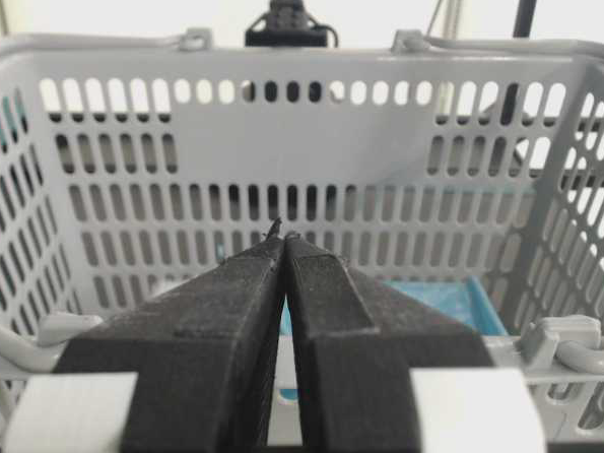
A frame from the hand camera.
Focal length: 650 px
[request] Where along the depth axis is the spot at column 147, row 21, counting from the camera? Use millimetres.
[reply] 974 millimetres
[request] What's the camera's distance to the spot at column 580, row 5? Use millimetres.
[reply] 1010 millimetres
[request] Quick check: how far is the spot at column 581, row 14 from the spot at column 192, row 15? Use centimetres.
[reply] 60.9 centimetres
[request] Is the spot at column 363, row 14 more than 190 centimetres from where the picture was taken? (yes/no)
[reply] No
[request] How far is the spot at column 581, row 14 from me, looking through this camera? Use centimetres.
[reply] 101.6 centimetres
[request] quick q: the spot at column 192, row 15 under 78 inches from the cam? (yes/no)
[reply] Yes
